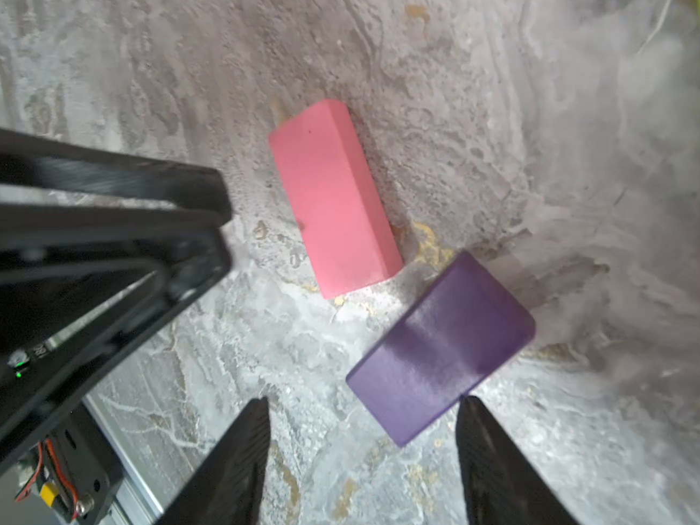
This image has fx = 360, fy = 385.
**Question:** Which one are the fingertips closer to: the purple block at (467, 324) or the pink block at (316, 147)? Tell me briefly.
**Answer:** Should be the purple block.

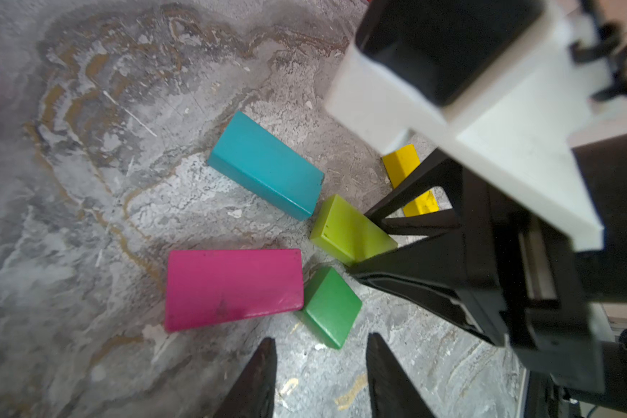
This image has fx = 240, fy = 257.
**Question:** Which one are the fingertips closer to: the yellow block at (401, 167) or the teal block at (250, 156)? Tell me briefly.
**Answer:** Should be the teal block.

